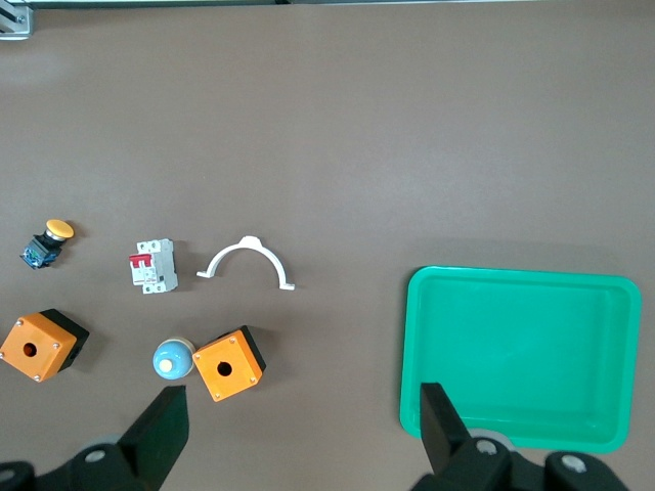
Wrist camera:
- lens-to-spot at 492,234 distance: 0.594 m
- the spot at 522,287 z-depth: 0.595 m
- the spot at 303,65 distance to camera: 0.594 m
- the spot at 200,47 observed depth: 0.602 m
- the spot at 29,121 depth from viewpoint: 0.627 m
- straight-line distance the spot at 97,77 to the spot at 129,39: 0.077 m
